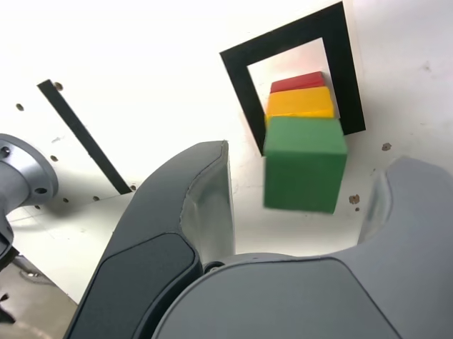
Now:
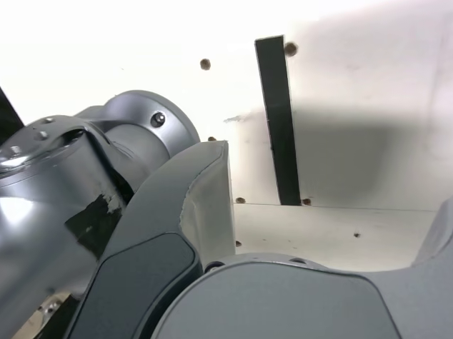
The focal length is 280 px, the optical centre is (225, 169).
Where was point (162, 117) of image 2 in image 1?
[8, 149]
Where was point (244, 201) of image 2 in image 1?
[98, 198]
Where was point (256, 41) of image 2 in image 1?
[37, 85]
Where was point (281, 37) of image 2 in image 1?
[49, 80]
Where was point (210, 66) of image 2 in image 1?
[23, 107]
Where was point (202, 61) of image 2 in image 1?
[17, 105]
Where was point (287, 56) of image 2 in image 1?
[59, 91]
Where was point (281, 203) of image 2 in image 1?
[120, 193]
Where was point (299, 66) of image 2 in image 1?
[70, 96]
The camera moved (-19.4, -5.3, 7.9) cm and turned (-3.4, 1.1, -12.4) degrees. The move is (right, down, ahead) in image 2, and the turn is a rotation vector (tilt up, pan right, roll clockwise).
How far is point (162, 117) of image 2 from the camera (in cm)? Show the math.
In image 1: (8, 149)
Lens distortion: small
Corrected for the turn = (8, 149) rotated by (3.4, -1.1, 12.4) degrees = (8, 84)
Parallax in x = 8 - 162 = -154 px
Pixels from centre = 8 - 225 = -217 px
Depth = (focal length × move right - pixels from centre × move ahead) / parallax = (280 × (-19.4) - (-217) × 7.9) / (-154) = (-5432 - (-1714.3)) / (-154) = -3717.7 / (-154) = 24.1 cm
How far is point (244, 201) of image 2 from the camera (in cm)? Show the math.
In image 1: (98, 198)
Lens distortion: small
Corrected for the turn = (98, 198) rotated by (3.4, -1.1, 12.4) degrees = (90, 153)
Parallax in x = 90 - 244 = -154 px
Pixels from centre = 90 - 225 = -135 px
Depth = (focal length × move right - pixels from centre × move ahead) / parallax = (280 × (-19.4) - (-135) × 7.9) / (-154) = (-5432 - (-1066.5)) / (-154) = -4365.5 / (-154) = 28.3 cm
